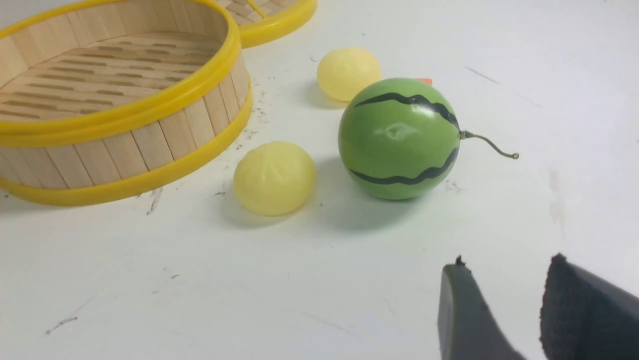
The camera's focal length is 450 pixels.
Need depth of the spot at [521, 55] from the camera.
Approximately 43.3 cm.
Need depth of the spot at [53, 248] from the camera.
Approximately 29.9 cm.
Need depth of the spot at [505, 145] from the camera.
Approximately 33.8 cm.
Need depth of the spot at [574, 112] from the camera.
Approximately 36.2 cm.
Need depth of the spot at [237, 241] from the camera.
Approximately 28.9 cm.
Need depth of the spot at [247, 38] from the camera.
Approximately 49.0 cm.
